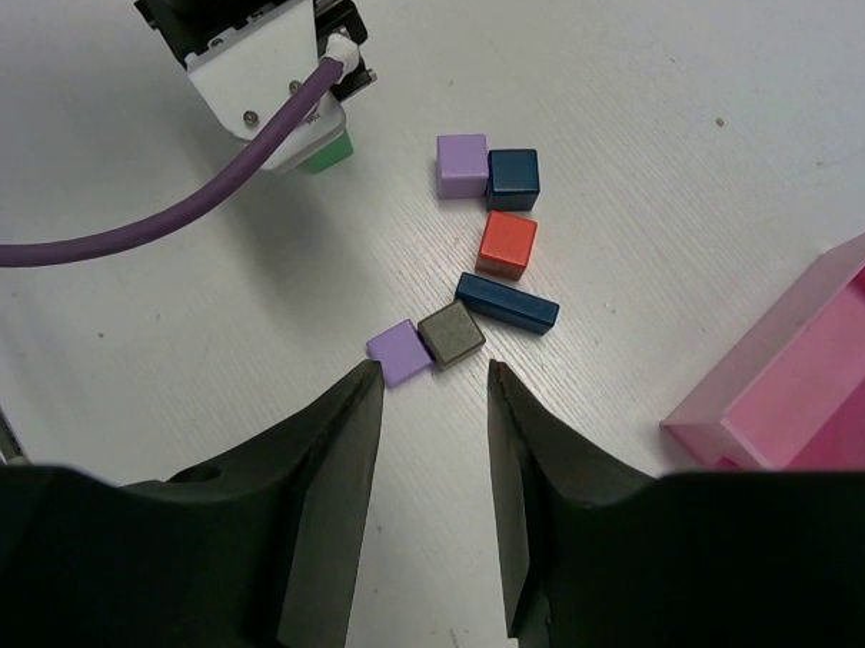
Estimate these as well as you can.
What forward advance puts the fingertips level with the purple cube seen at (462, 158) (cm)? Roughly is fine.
20
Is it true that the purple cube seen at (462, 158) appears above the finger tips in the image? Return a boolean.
True
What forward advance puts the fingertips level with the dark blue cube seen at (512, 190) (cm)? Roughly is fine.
19
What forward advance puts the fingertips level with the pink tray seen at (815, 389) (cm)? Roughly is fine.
10
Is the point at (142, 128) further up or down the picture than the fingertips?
Up
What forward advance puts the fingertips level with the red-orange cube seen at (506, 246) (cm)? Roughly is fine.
16
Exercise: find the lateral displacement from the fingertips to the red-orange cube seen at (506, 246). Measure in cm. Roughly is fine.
right: 3
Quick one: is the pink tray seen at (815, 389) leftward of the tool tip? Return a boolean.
False
